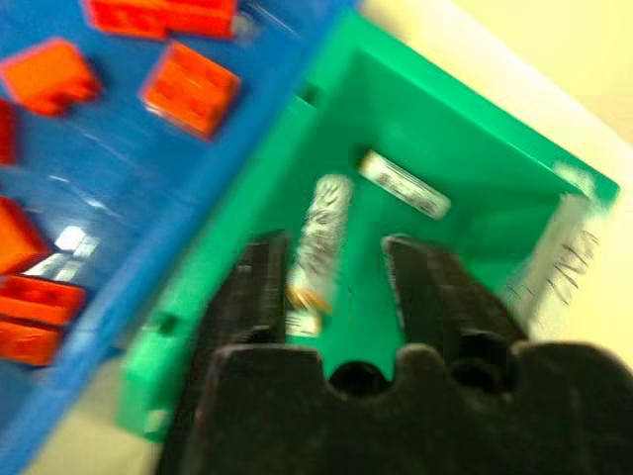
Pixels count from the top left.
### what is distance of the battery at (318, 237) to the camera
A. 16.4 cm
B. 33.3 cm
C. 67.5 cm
A

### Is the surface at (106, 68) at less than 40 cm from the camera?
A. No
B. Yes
B

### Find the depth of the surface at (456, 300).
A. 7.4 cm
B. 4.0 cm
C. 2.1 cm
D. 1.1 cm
A

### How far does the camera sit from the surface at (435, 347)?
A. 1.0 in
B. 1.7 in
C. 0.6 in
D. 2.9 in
D

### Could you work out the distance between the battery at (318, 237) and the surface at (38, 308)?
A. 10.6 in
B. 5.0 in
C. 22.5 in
B

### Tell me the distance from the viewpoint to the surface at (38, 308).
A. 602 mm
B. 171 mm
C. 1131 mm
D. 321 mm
B

